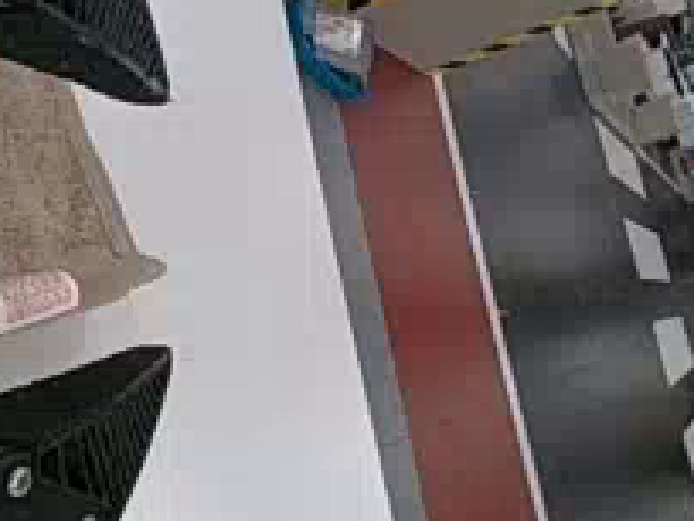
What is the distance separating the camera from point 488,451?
261.0cm

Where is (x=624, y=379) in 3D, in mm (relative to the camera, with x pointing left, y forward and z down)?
(-1795, 4642, 773)

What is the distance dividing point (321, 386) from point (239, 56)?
184 millimetres

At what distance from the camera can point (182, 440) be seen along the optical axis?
1.011 ft

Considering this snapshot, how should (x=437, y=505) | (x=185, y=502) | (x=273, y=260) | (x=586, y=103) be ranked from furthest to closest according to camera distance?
(x=586, y=103), (x=437, y=505), (x=273, y=260), (x=185, y=502)

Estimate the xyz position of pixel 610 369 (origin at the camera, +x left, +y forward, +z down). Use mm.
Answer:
(-1627, 4432, 673)

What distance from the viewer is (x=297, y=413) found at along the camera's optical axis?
1.221 feet

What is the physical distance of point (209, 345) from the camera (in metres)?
0.335

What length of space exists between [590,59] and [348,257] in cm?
526.8

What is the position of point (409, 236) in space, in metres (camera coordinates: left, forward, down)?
(-0.221, 2.535, -0.083)

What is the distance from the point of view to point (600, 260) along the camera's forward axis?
503.4cm

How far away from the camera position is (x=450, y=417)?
243.8 cm

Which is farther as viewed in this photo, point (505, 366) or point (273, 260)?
point (505, 366)

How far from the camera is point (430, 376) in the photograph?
239.1 cm

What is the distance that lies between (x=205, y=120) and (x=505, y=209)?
3284mm

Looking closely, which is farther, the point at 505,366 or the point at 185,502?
the point at 505,366

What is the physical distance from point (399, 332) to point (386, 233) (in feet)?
1.058

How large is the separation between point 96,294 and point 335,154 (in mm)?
1997

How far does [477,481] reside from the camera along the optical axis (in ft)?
8.103

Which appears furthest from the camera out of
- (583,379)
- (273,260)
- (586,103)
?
(586,103)

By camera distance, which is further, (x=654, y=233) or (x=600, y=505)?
(x=654, y=233)

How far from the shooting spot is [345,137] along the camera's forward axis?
231.8 cm

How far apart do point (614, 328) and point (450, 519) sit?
296.3cm
